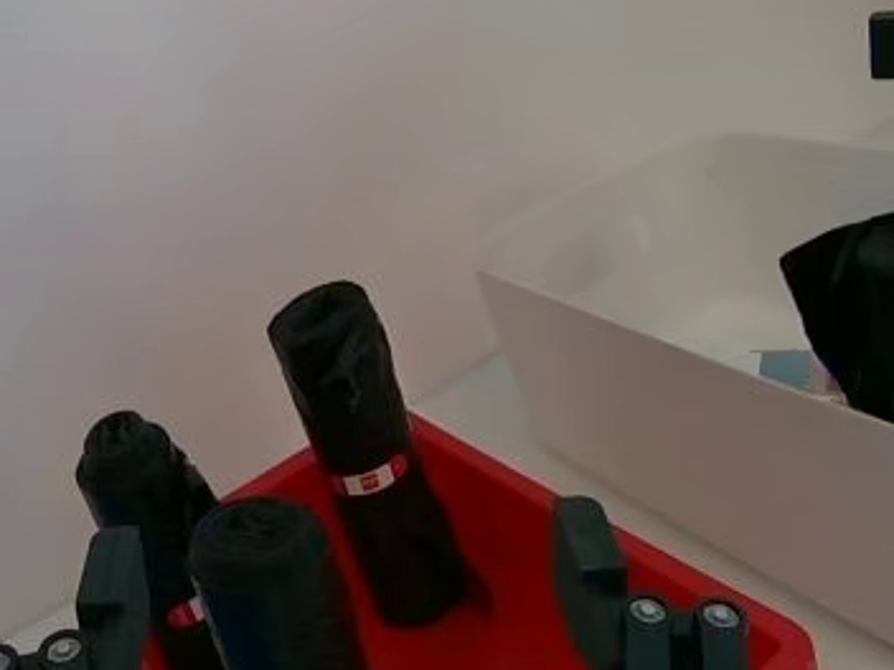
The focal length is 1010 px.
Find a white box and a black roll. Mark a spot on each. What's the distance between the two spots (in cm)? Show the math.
White box: pixel (638, 295), depth ≈ 60.1 cm
Black roll: pixel (328, 333), depth ≈ 39.6 cm
Difference across the image ≈ 19.1 cm
Depth difference = 60.1 − 39.6 = 20.5 cm
Total distance = √(difference across the image² + depth difference²) = √(19.1² + 20.5²) = 28.0 cm
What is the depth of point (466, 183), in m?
0.63
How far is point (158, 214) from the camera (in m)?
0.53
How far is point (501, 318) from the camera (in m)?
0.52
